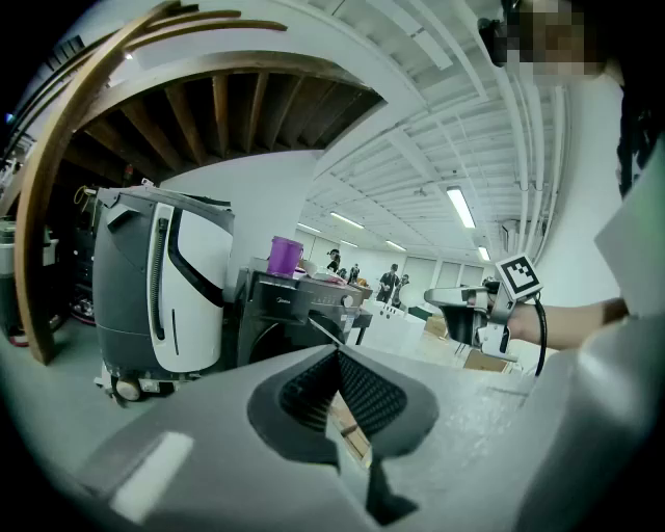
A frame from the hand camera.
[INFO] the washing machine distance from lens: 0.53 m
[INFO] purple cup in frame: Yes
[INFO] viewer distance to pixel x=431, y=351: 2.82 m
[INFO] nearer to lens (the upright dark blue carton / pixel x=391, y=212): Not in frame
[INFO] line length pixel x=376, y=221 to pixel x=390, y=253: 2.15 m
